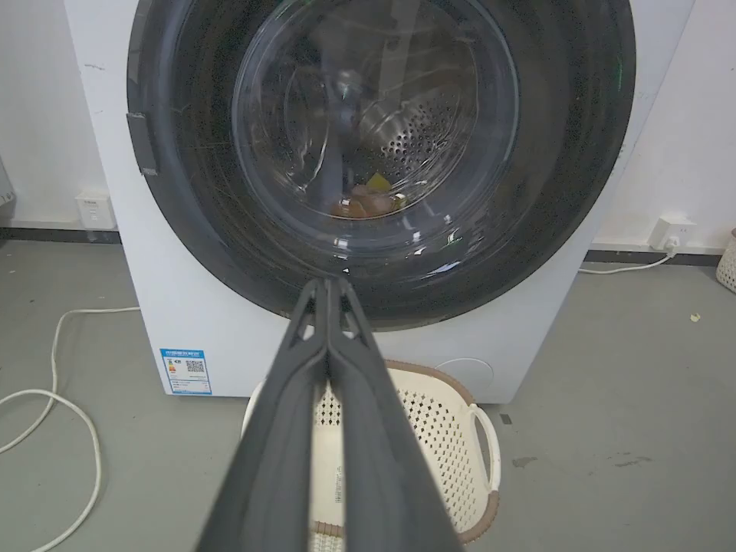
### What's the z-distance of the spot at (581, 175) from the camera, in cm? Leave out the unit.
40.9

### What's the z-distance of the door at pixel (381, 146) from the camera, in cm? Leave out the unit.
45.6

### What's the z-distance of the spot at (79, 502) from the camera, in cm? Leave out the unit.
49.6

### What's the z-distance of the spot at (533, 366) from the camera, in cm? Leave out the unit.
83.5

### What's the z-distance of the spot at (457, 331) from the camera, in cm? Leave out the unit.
58.6

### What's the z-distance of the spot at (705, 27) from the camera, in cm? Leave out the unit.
86.7

